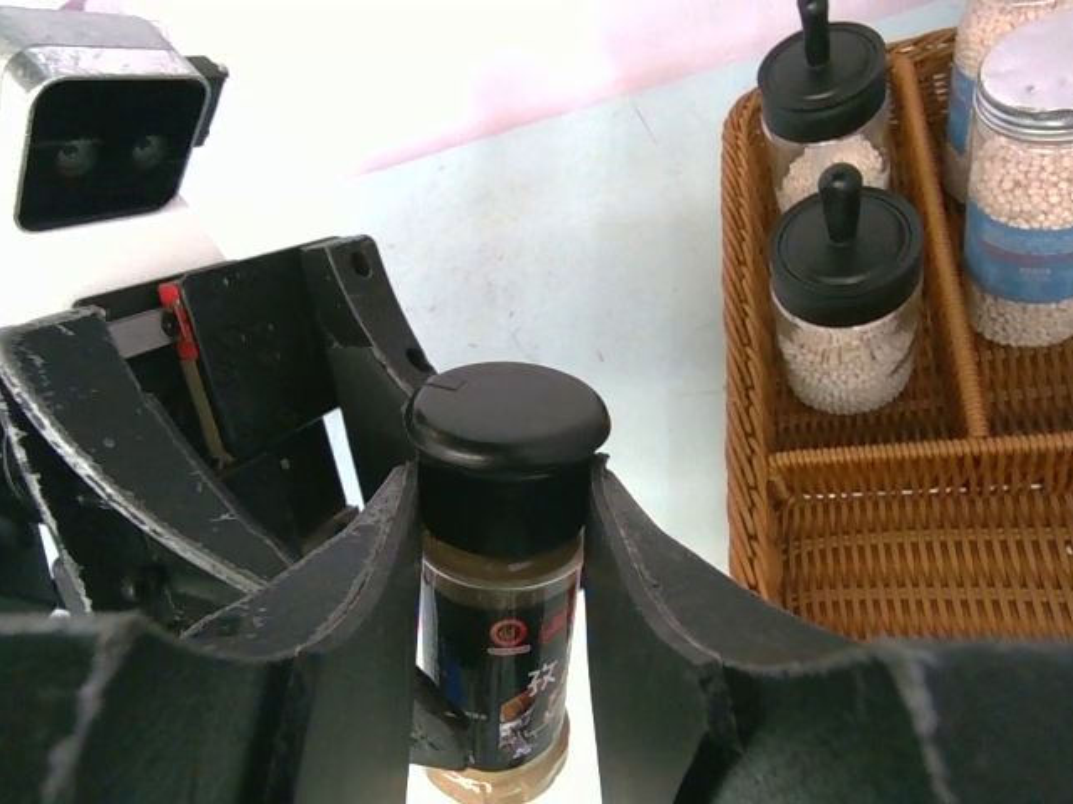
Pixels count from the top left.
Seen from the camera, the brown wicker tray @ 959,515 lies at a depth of 0.336 meters.
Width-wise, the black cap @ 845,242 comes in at 0.063 meters.
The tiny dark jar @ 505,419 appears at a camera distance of 0.137 meters.
